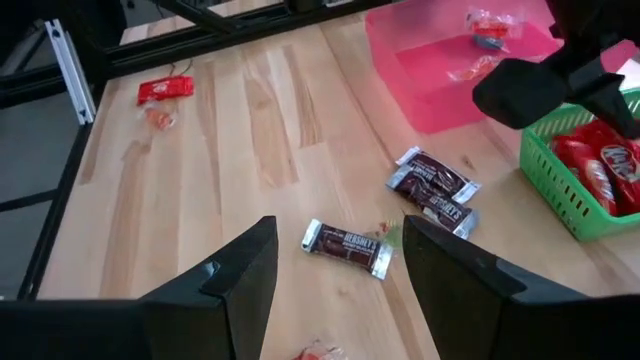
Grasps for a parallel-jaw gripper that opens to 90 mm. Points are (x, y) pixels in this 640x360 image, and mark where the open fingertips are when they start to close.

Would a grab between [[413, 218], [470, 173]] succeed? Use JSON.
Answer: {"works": true}

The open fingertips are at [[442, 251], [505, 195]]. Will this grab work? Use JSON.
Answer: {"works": false, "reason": "off_balance"}

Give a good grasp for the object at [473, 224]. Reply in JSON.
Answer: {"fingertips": [[409, 217], [457, 167]]}

